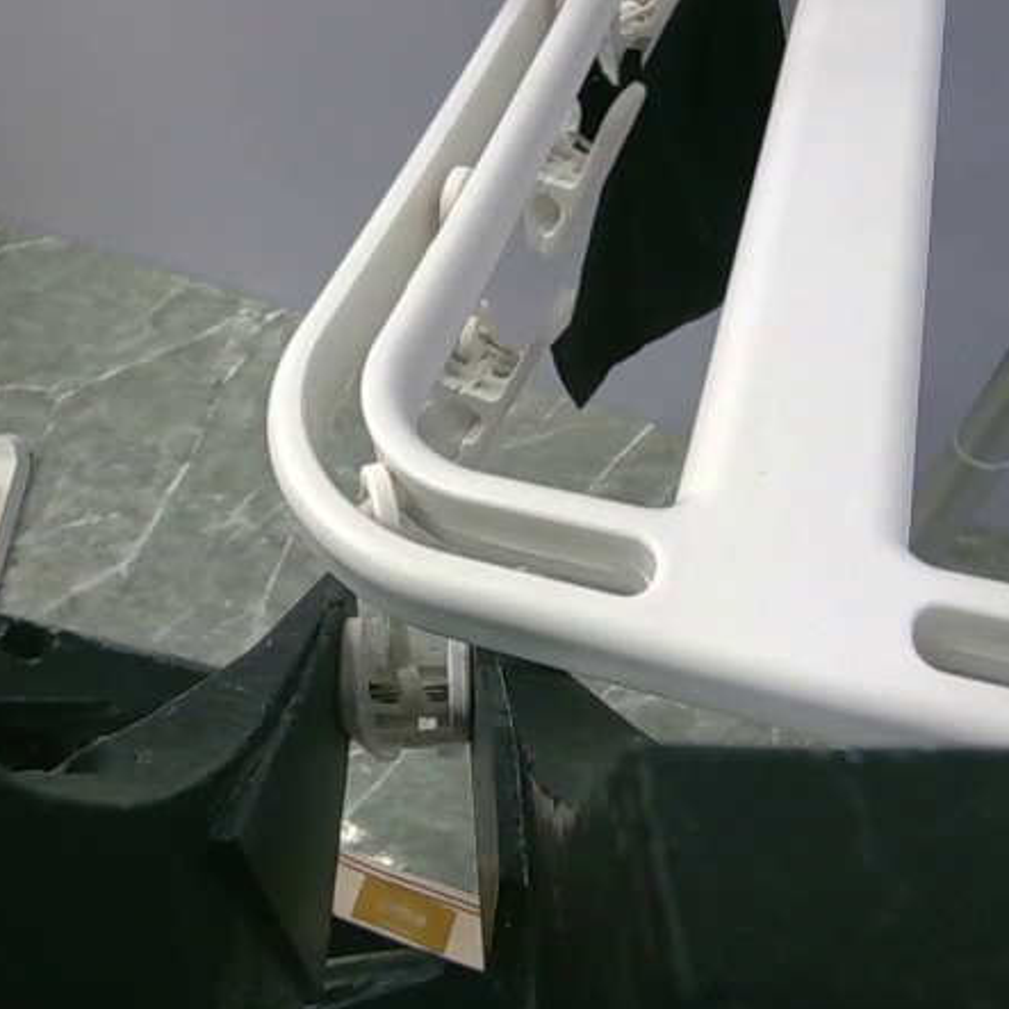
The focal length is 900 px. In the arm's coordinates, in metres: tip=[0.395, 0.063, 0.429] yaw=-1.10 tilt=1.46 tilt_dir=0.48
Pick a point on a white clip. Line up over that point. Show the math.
White clip: pixel (575, 171)
Going straight down, the gripper lands at: (410, 595)
Gap right in the image ≈ 0.037 m
Gap up in the image ≈ 0.116 m
Image right, in the arm's axes = (cos(yaw), sin(yaw)) = (cos(-1.10), sin(-1.10)) = (0.454, -0.891)
Image up, in the arm's axes = (-sin(yaw), cos(yaw)) = (0.891, 0.454)
Move = gap right * image right + gap up * image up = 0.037 * (0.454, -0.891) + 0.116 * (0.891, 0.454) = (0.120, 0.020) m
Target = tip + move = (0.395, 0.063) + (0.120, 0.020) = (0.515, 0.083) m
Distance to move = sqrt(0.120^2 + 0.020^2) = 0.122 m
Lined up before moving (within 0.02 m)? 0.122 >= 0.02, so no
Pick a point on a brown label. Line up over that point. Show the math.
Brown label: pixel (404, 912)
Going straight down, the gripper lands at: (410, 595)
Gap right in the image ≈ -0.059 m
Gap up in the image ≈ 0.011 m (measured in the arm's xy plane; from this camera angle, the point appears below the landing spot)
Image right, in the arm's axes = (cos(yaw), sin(yaw)) = (cos(-1.10), sin(-1.10)) = (0.454, -0.891)
Image up, in the arm's axes = (-sin(yaw), cos(yaw)) = (0.891, 0.454)
Move = gap right * image right + gap up * image up = -0.059 * (0.454, -0.891) + 0.011 * (0.891, 0.454) = (-0.017, 0.058) m
Target = tip + move = (0.395, 0.063) + (-0.017, 0.058) = (0.378, 0.121) m
Distance to move = sqrt((-0.017)^2 + 0.058^2) = 0.060 m
Lined up before moving (within 0.02 m)? 0.060 >= 0.02, so no
